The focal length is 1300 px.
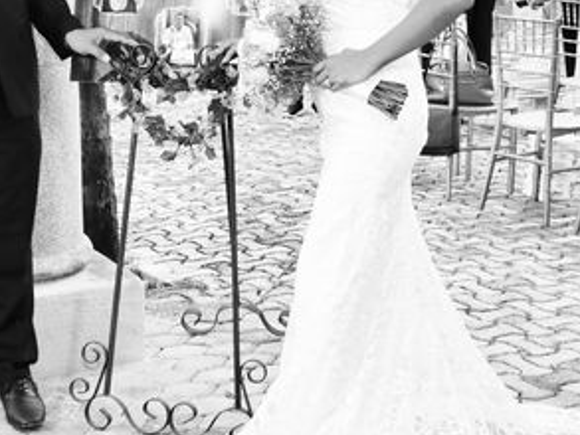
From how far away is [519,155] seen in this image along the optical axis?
7.91 m

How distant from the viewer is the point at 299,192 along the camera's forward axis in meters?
8.27

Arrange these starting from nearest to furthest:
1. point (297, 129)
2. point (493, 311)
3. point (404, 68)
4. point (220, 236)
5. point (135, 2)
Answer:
point (404, 68), point (135, 2), point (493, 311), point (220, 236), point (297, 129)

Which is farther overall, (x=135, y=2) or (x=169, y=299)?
(x=169, y=299)

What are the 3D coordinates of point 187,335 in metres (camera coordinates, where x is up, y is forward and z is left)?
(-0.50, 5.50, 0.44)

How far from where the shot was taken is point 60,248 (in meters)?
4.94

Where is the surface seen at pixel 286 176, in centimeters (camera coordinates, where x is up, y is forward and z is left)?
(27, 874, 3)

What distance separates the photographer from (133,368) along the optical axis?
198 inches

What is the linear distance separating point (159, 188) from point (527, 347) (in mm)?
3668

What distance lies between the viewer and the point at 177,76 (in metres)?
4.01

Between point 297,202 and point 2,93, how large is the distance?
3.96 meters

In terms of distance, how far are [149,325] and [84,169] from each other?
1.03 meters

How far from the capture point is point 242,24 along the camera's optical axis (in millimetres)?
4589

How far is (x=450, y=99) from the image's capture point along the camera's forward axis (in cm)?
772

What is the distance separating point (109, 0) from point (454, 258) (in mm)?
2751

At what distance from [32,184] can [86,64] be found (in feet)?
1.48

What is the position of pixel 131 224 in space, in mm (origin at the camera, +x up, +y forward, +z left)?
(-39, 7465, 912)

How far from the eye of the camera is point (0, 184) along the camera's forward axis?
4.30 meters

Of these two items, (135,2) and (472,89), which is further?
(472,89)

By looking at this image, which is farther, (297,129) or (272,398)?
(297,129)

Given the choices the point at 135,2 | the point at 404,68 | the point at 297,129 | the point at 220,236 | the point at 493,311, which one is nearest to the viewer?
the point at 404,68

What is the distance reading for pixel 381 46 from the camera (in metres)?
3.59

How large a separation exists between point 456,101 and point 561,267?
1.45 metres
